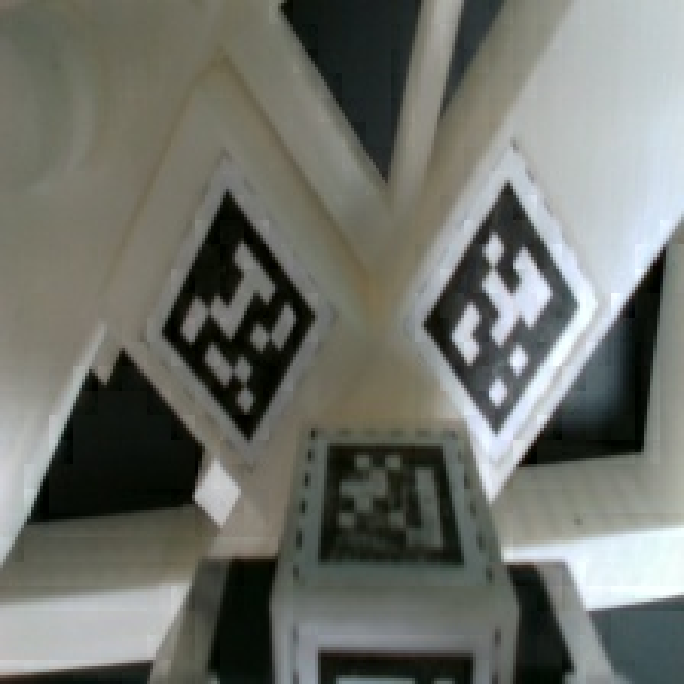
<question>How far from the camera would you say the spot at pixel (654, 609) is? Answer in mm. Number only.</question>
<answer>230</answer>
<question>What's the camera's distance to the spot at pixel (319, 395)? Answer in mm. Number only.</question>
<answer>95</answer>
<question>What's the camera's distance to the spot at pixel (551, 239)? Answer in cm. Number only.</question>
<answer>8.8</answer>
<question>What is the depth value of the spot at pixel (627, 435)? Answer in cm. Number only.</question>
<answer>20.9</answer>
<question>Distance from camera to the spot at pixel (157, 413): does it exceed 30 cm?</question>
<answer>No</answer>
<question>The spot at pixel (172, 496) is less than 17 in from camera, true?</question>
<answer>Yes</answer>
